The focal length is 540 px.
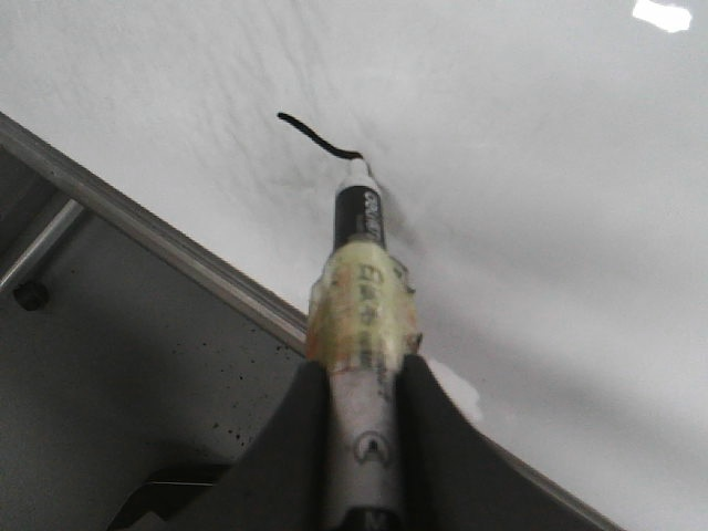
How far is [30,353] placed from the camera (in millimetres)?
1190

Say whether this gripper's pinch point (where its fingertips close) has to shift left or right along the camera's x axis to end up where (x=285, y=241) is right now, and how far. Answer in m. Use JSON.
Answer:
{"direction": "left", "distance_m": 0.031}

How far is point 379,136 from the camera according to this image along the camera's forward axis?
180 millimetres

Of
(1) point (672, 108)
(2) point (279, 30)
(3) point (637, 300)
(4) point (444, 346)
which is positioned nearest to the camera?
(1) point (672, 108)

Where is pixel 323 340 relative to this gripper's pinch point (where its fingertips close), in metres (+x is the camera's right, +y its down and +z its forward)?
(-0.008, -0.013, 0.001)

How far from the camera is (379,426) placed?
0.097 meters

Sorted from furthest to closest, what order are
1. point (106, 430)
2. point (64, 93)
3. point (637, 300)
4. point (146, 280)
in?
point (146, 280)
point (106, 430)
point (64, 93)
point (637, 300)

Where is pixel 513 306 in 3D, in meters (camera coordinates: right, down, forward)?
(0.052, 0.018, 0.181)

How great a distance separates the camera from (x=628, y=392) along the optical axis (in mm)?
173

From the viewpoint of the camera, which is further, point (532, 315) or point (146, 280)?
point (146, 280)

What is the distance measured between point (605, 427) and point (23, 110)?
29.9 cm

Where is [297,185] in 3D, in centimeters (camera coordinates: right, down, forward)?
(-2.4, -2.6, 20.7)

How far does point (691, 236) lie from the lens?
14.4 centimetres

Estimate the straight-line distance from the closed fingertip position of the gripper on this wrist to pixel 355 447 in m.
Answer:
0.024

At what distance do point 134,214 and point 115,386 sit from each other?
1007mm

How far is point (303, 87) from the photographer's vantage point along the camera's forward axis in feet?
0.614

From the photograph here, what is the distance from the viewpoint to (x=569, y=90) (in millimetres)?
144

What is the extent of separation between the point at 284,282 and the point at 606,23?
0.153m

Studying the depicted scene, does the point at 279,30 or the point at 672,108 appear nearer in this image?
the point at 672,108

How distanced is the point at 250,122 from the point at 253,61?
0.074ft

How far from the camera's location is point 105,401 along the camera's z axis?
1133 mm

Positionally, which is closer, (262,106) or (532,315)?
(532,315)

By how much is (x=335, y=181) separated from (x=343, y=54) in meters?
0.044

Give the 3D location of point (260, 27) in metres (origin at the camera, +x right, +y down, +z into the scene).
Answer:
(-0.033, -0.077, 0.185)

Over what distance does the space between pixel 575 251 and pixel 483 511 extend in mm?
115

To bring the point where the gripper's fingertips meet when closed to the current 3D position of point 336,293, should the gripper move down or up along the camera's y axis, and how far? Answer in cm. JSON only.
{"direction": "up", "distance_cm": 2.2}

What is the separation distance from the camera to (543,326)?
0.586 feet
